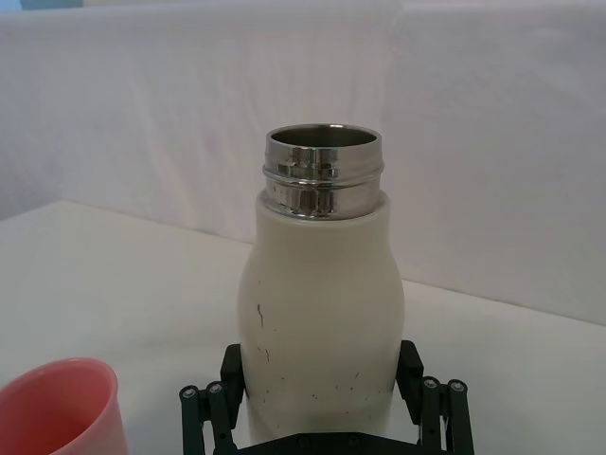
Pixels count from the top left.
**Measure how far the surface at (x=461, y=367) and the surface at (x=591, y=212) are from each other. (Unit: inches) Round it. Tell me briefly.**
roughly 7 inches

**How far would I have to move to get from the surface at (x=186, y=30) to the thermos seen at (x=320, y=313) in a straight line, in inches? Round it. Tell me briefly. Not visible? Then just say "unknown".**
My estimate is 17 inches.

